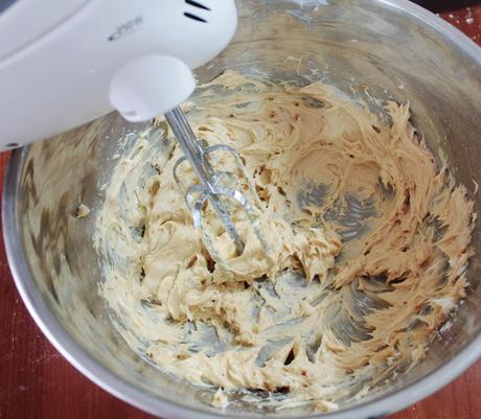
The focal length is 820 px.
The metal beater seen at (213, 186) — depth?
540 mm
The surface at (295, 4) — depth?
561 mm
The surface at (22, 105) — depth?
408 mm
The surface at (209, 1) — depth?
424 mm
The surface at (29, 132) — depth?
423 mm
